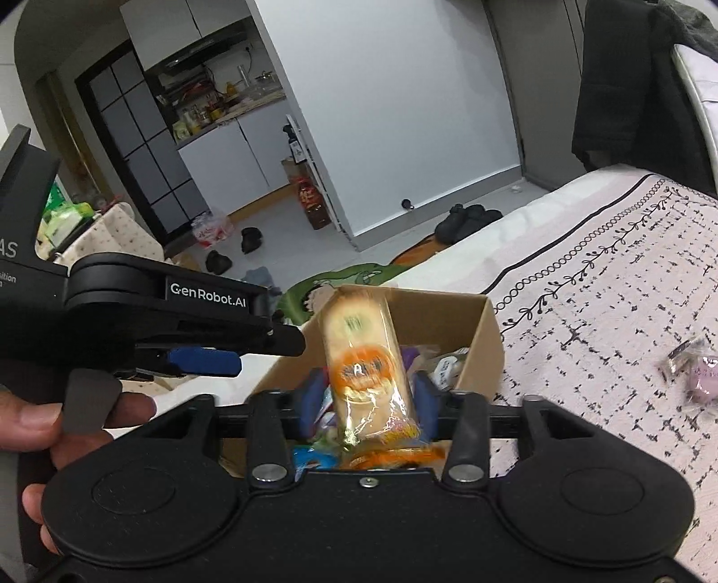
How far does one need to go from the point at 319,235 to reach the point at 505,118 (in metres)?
1.079

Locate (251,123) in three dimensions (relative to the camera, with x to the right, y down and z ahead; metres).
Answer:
(-0.820, -1.189, 2.014)

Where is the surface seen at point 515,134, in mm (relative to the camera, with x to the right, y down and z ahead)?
(692, -759, 1347)

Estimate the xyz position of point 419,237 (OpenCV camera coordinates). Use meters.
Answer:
(0.205, -0.234, 1.346)

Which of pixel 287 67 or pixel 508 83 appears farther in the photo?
pixel 508 83

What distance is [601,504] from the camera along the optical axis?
0.130ft

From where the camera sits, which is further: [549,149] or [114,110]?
[114,110]

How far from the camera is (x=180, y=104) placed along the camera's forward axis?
6.790ft

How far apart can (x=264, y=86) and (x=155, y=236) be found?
1.634m

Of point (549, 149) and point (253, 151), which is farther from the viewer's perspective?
point (253, 151)

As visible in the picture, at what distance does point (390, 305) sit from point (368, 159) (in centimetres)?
108.8

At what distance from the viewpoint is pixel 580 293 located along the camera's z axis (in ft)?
1.007

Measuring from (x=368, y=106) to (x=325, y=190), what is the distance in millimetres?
487

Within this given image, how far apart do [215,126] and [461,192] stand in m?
1.740

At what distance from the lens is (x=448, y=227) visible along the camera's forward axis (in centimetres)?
123.1

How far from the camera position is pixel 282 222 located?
1.979 meters

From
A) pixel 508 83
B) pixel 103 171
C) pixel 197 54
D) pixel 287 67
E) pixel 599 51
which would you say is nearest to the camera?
pixel 599 51

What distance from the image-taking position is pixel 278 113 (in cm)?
202.9

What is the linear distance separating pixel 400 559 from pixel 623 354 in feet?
0.993

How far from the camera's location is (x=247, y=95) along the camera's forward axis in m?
2.065

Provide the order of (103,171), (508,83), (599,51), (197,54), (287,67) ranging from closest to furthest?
(599,51) < (287,67) < (508,83) < (197,54) < (103,171)

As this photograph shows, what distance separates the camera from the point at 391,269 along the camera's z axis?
48.60 inches

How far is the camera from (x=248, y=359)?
422mm
